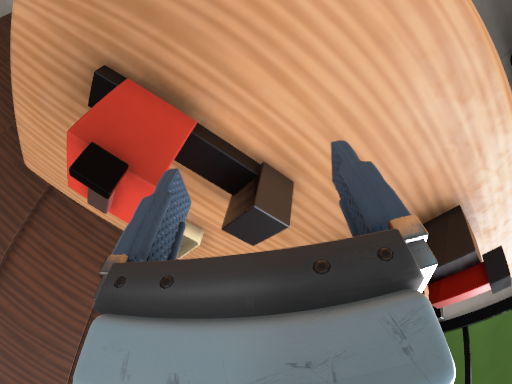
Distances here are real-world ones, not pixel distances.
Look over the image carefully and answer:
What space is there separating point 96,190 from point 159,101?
11.9 centimetres

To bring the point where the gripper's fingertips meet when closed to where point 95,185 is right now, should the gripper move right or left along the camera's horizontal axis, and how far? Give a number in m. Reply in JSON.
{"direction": "left", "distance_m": 0.106}

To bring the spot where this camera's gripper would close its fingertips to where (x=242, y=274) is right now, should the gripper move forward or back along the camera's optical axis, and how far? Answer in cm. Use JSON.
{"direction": "back", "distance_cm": 9.1}

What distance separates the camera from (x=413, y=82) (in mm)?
182

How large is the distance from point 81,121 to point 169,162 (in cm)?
8.5

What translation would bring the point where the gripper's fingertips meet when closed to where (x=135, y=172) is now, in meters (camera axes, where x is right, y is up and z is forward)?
(-0.092, 0.003, 0.019)

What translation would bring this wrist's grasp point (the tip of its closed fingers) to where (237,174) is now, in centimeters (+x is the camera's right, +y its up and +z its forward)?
(-2.2, 0.9, 13.6)

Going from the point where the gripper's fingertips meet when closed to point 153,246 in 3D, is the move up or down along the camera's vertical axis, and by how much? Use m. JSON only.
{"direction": "down", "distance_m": 0.037}

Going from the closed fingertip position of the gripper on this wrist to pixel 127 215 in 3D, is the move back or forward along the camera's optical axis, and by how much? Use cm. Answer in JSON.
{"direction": "forward", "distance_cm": 6.8}

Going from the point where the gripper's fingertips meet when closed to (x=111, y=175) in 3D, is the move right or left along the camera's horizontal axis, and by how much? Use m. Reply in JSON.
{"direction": "left", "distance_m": 0.099}

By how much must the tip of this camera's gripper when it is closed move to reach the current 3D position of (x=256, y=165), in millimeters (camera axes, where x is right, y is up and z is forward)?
(0, 20, 137)

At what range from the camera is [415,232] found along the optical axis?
0.070 m

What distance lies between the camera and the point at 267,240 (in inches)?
16.86

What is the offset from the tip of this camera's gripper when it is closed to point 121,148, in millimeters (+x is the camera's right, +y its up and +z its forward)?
(-107, 23, 20)

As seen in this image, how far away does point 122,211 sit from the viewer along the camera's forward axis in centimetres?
21.7

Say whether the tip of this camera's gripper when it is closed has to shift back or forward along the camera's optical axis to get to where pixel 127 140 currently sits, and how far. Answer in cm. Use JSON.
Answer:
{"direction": "forward", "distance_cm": 2.6}

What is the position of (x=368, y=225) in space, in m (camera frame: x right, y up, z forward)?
(0.042, -0.013, 0.085)

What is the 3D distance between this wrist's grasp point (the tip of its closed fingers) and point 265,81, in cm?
11.3

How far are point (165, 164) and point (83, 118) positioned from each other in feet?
0.271

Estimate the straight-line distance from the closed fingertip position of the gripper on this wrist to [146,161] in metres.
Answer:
0.094
